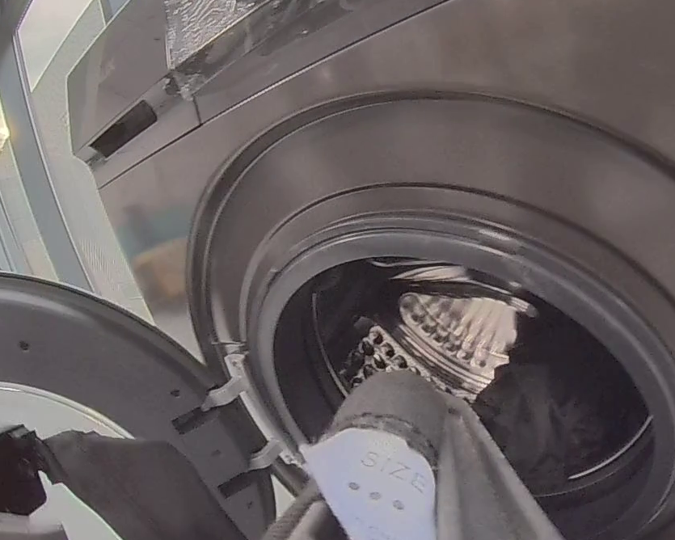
(1) I'd like to know the distance between point (574, 12) and point (657, 144).
(A) 0.10 m
(B) 0.06 m
Solution: (B)
(2) What's the camera depth reading for point (55, 310)?
(A) 0.10 m
(B) 0.14 m
(C) 0.32 m
(D) 0.21 m
Solution: (C)
(3) Point (270, 513) — depth?
(A) 0.41 m
(B) 0.23 m
(C) 0.71 m
Solution: (A)
(4) How far away from the viewer does point (609, 231) sit?
(A) 0.27 m
(B) 0.17 m
Solution: (B)
(5) depth of point (187, 143)
(A) 0.28 m
(B) 0.15 m
(C) 0.04 m
(D) 0.08 m
Solution: (A)
